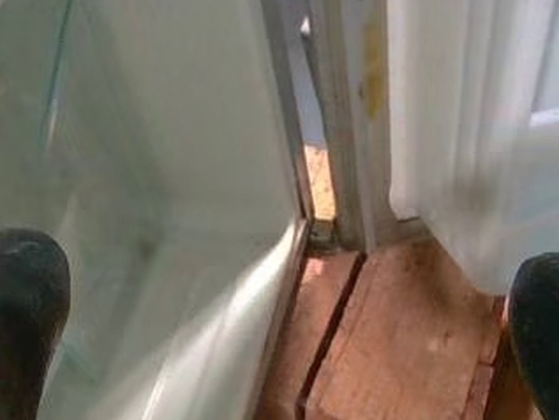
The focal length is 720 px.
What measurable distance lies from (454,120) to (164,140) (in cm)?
18.2

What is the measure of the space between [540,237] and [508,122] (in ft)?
0.28

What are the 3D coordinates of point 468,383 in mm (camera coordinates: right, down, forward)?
(121, 111, 459)

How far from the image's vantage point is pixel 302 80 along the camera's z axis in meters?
0.39

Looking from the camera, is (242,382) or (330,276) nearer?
(242,382)

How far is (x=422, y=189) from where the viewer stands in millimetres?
398

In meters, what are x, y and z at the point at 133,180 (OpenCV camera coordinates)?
(-0.090, -0.018, 0.434)

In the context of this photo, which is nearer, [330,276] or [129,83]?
[129,83]

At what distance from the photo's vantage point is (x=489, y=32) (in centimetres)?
25.8

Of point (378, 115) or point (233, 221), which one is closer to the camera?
point (378, 115)

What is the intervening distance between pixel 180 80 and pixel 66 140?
0.234ft

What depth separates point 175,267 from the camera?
45.2 centimetres

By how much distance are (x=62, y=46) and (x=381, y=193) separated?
0.659ft

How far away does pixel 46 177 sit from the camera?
34.0 centimetres

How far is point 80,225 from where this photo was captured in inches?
14.89

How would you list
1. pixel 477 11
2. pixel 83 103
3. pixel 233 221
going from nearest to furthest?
pixel 477 11 < pixel 83 103 < pixel 233 221

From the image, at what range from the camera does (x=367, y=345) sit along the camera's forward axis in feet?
1.57

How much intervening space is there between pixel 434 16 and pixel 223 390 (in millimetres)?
232

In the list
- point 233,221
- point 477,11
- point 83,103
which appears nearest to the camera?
point 477,11

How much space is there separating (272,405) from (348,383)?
51 millimetres

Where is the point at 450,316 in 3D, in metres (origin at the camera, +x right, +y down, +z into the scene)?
(0.115, 0.072, 0.484)

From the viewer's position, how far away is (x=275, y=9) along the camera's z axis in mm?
341

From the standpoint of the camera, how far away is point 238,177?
17.36 inches
